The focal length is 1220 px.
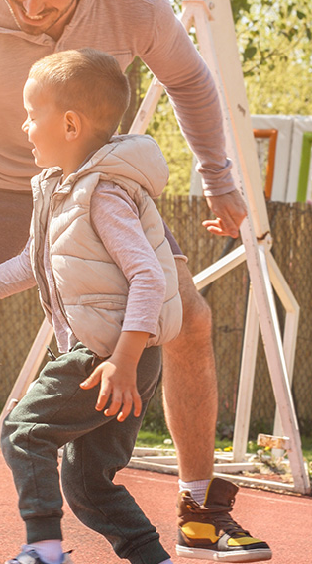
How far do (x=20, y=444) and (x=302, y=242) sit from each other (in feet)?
27.3

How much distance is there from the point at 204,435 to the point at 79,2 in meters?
1.33

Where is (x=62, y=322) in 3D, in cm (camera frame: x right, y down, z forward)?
(-23, 10, 297)

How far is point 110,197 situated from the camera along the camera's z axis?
9.30 feet

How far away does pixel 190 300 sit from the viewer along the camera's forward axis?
3435 millimetres

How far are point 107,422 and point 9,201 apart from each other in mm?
983

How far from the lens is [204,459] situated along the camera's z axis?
3691 millimetres

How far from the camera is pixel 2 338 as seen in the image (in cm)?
1113

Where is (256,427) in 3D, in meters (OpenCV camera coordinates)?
(0.84, 1.22, 10.46)

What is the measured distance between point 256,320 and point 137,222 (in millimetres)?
3914

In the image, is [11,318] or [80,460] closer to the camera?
[80,460]

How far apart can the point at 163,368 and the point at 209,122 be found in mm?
948

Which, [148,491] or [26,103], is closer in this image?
[26,103]

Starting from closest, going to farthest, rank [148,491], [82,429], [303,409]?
[82,429]
[148,491]
[303,409]

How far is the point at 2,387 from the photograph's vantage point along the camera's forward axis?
11115 millimetres

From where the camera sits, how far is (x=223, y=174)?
411 cm

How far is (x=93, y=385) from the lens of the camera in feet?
9.15

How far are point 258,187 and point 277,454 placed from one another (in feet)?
5.90

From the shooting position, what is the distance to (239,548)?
3679mm

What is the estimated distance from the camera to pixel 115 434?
9.89ft

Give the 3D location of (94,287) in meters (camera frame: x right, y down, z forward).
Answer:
(-0.14, 0.01, 2.84)

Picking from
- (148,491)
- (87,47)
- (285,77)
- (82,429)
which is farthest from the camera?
(285,77)

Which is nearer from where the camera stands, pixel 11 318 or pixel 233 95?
pixel 233 95
